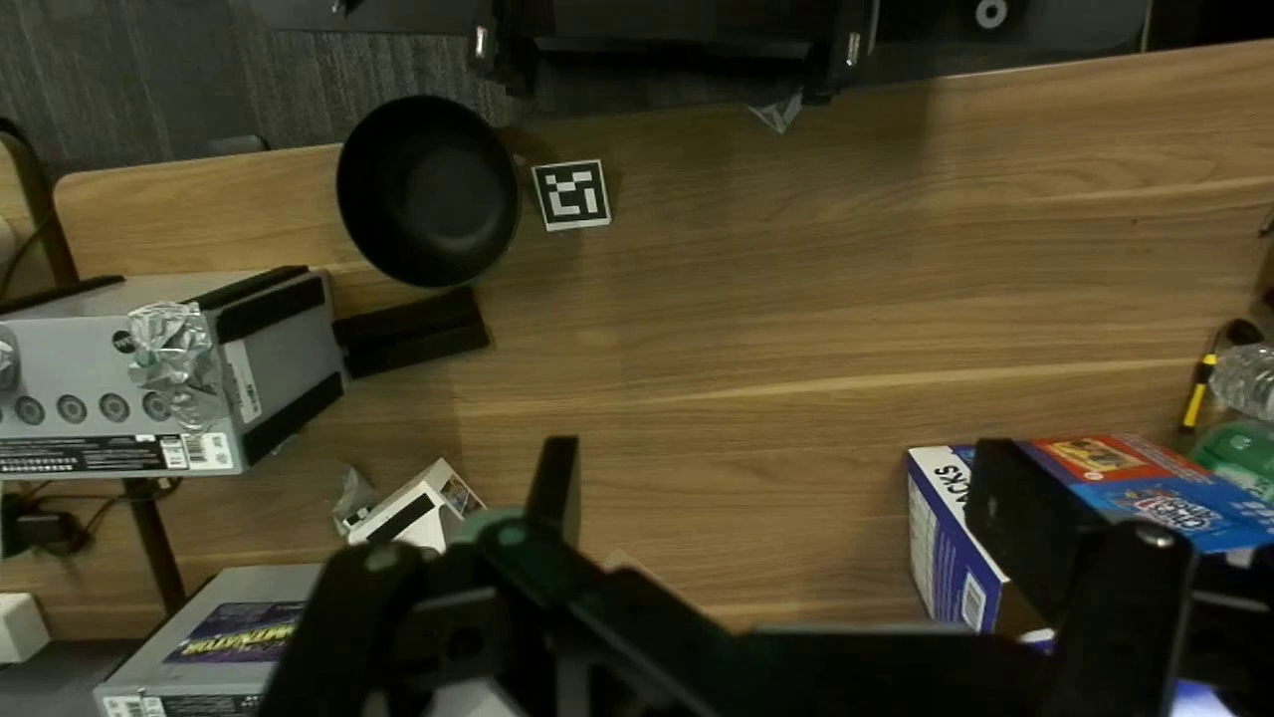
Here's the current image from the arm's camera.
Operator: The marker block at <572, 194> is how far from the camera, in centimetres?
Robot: 72.1 centimetres
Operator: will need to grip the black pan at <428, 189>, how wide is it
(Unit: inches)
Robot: 6.8 inches
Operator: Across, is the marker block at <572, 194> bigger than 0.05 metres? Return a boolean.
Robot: true
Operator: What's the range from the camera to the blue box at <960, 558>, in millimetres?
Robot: 659 millimetres
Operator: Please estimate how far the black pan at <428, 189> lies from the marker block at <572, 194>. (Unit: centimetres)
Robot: 14.9 centimetres
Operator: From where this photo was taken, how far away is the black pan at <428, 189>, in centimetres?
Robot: 73.8 centimetres
